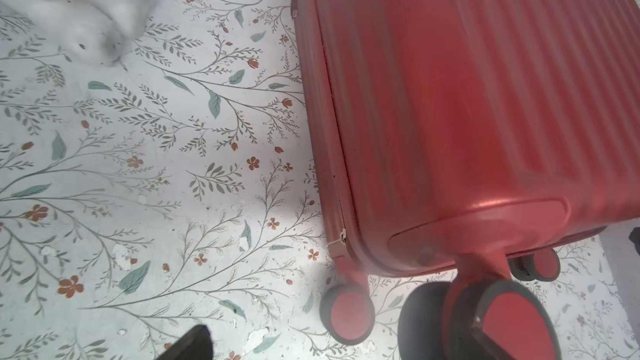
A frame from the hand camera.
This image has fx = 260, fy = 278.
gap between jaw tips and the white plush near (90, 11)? 0.369 metres.
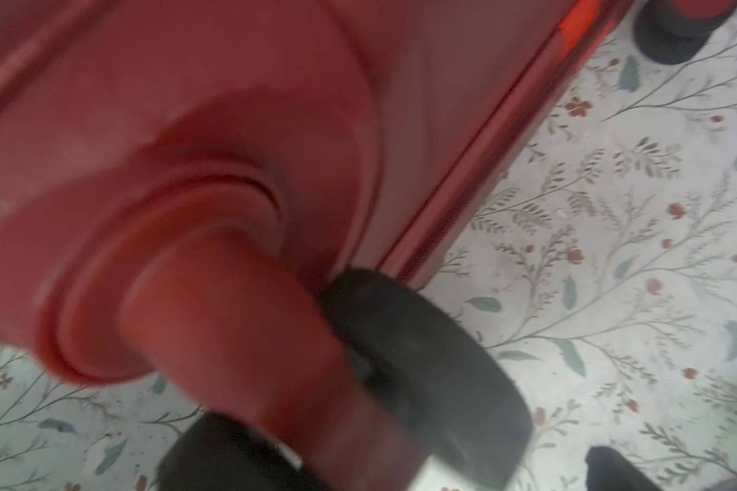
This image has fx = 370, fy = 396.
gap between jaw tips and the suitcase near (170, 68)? 0.093 metres.
